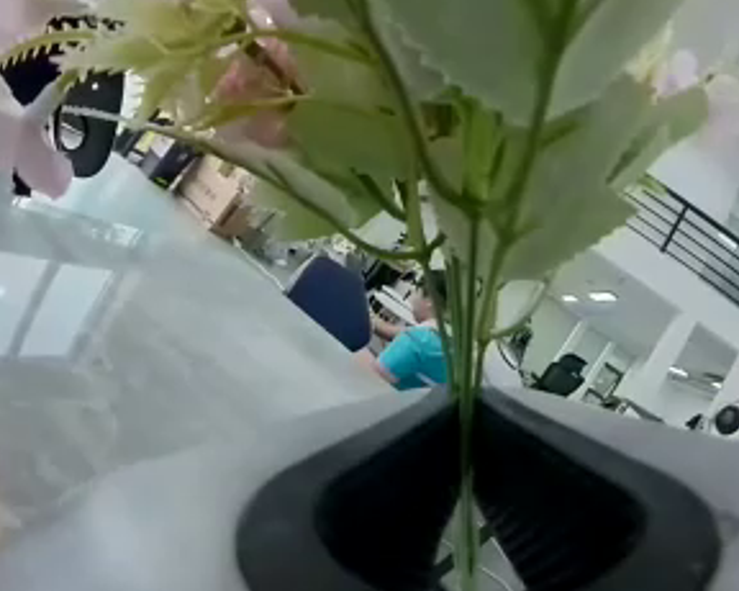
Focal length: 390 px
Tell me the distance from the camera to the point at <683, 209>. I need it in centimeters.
397 centimeters
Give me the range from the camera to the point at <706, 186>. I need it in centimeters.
391 centimeters
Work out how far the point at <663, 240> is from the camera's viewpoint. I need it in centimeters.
413 centimeters
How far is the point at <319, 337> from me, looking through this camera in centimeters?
100 centimeters
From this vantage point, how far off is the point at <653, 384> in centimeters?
402 centimeters
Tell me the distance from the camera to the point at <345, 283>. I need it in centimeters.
156 centimeters
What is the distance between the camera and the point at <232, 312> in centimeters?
80 centimeters
